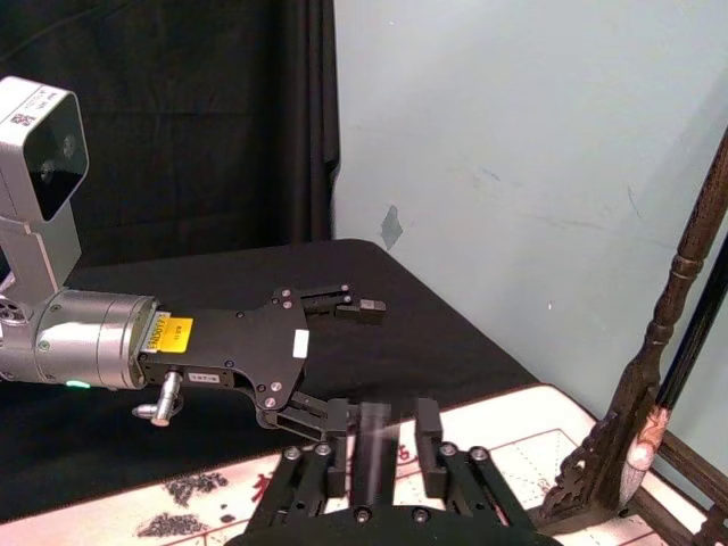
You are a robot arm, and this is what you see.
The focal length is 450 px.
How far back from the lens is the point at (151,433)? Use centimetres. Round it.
37 centimeters

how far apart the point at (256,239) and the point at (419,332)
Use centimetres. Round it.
59 centimeters

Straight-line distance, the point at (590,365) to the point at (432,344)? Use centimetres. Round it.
16 centimeters

